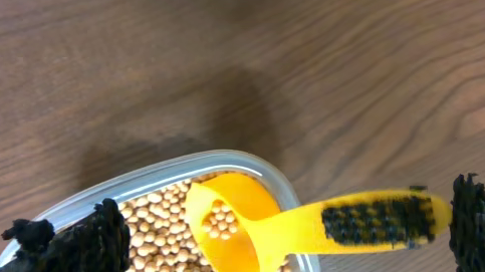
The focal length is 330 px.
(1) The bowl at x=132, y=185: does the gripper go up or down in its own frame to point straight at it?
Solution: down
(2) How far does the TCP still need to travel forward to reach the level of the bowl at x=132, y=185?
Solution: ~65 mm
